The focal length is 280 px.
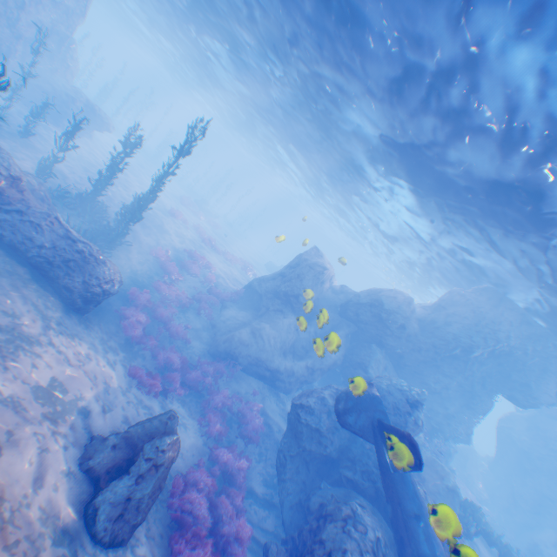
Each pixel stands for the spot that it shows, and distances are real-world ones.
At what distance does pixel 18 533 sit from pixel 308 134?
2326 centimetres

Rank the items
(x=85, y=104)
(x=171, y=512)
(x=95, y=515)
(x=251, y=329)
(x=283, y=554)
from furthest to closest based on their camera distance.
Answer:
1. (x=85, y=104)
2. (x=251, y=329)
3. (x=283, y=554)
4. (x=171, y=512)
5. (x=95, y=515)

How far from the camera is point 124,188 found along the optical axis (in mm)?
22375

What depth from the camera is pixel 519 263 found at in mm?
13438

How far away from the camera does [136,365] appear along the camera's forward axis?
1115 centimetres

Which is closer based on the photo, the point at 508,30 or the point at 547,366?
the point at 508,30

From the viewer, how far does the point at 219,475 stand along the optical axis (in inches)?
417

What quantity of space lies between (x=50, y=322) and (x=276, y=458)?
9826 millimetres

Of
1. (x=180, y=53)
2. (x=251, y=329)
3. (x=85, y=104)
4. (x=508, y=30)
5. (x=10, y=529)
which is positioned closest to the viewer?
(x=10, y=529)

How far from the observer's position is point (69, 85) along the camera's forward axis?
2261 centimetres

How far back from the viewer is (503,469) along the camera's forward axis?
87.0ft

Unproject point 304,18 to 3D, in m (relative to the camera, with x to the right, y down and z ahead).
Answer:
(1.00, -10.09, 10.82)

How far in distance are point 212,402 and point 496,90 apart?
1483cm

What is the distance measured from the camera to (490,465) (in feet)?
91.5

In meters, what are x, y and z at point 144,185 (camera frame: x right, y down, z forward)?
(-13.42, -9.31, 27.98)

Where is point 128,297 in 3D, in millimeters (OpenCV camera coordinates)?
(-7656, 954, 14203)

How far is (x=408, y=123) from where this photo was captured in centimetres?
1118

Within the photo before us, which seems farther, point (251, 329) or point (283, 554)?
point (251, 329)

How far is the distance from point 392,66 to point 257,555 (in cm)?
1656

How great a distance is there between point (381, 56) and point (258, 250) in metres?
45.6

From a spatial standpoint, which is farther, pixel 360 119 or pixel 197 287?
pixel 197 287

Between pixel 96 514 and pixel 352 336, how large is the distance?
1559 cm

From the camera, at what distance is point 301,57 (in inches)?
520
